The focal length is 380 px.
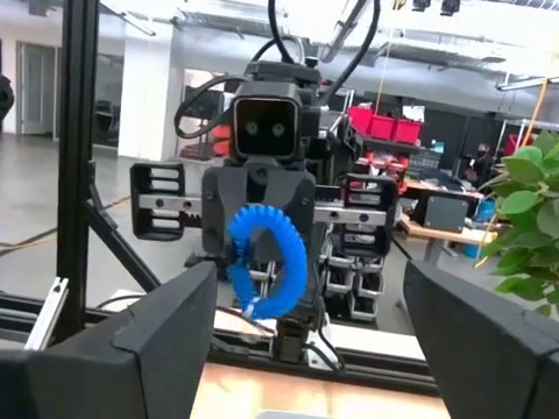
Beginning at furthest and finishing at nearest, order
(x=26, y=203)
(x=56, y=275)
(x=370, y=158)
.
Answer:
(x=26, y=203)
(x=370, y=158)
(x=56, y=275)

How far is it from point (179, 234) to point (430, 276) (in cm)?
21.9

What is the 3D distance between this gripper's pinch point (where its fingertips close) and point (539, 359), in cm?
6.0

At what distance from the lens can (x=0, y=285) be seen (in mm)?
2285

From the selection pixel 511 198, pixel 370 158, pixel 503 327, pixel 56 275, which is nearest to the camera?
pixel 503 327

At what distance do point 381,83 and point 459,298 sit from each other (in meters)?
5.030

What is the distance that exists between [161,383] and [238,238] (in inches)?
4.56

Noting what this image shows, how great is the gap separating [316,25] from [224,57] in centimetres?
133.0

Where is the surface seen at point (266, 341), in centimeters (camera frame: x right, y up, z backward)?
(-2.3, -22.9, -65.0)

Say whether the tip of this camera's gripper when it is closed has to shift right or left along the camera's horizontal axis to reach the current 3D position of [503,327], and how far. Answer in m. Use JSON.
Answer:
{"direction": "right", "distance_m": 0.032}

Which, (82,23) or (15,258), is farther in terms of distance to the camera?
(15,258)

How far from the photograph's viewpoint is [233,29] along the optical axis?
16.606 ft

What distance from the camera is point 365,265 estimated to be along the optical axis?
2.221 m

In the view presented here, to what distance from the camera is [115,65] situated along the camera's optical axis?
5.063 meters

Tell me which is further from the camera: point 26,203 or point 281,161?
point 26,203

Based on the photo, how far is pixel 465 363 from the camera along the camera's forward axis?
79mm

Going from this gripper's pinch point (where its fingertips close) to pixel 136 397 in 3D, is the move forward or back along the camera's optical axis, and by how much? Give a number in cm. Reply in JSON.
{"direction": "back", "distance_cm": 5.1}

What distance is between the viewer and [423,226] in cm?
219.1

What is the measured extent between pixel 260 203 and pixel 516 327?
19.3cm

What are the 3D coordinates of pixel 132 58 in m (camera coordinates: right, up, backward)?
(-2.026, 2.073, -5.114)

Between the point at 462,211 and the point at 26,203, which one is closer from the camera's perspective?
the point at 462,211

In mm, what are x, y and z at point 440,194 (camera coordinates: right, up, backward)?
(918, 83, -2159)

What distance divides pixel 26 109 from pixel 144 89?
1.558 m

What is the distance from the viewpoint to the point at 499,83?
4765 millimetres

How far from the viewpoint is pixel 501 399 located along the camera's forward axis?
6.8 centimetres

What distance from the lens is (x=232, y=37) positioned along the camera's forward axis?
5.077 m

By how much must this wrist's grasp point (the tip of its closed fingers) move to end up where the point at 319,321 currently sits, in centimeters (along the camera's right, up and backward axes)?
(5.6, -16.2, -49.9)
